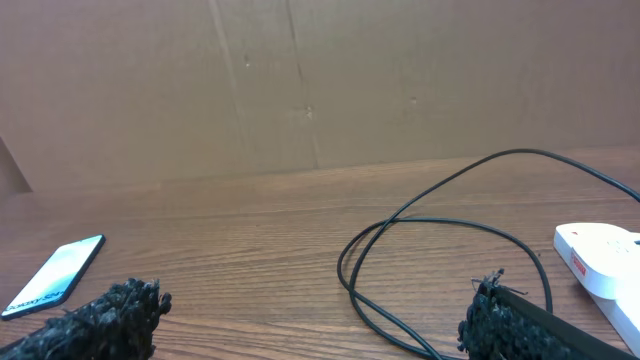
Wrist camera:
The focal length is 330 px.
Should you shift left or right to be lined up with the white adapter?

right

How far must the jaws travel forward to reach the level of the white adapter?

roughly 6.4 inches

